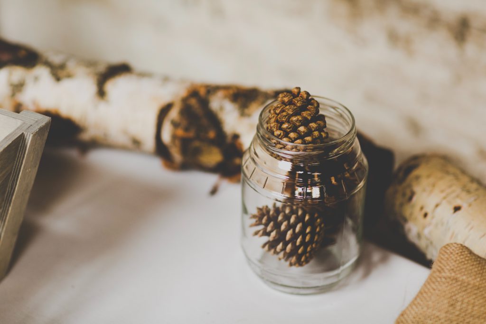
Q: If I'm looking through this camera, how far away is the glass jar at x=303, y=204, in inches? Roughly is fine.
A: 17
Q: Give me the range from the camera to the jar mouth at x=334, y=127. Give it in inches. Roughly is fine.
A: 19
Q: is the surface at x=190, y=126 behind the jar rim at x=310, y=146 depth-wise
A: Yes.
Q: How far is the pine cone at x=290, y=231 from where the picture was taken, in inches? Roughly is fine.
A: 18
